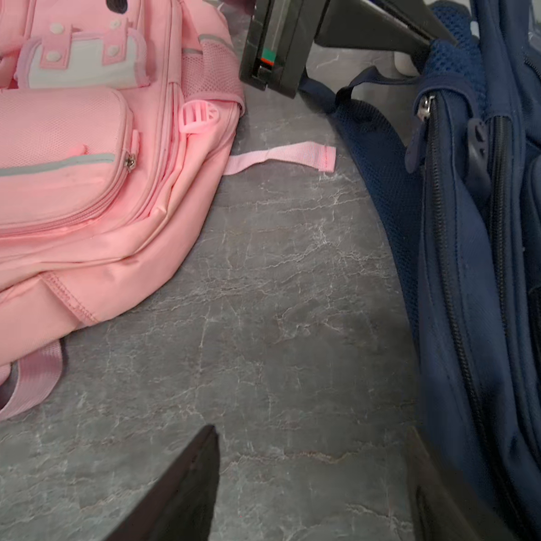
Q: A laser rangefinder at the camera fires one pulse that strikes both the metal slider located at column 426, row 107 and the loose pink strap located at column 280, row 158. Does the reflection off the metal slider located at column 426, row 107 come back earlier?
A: yes
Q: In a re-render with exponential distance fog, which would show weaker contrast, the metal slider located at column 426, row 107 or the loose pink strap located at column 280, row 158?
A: the loose pink strap
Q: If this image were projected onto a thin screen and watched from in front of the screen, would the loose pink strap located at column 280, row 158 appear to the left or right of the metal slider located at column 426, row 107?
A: left
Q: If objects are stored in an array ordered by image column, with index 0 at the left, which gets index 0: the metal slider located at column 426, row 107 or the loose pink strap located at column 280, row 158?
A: the loose pink strap
